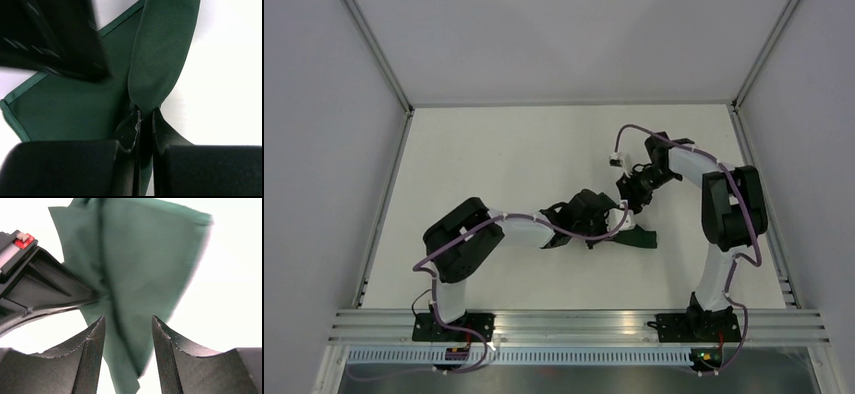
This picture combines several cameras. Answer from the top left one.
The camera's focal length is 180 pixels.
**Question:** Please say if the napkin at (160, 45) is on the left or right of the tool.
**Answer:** right

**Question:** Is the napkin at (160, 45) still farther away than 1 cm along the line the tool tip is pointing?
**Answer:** yep

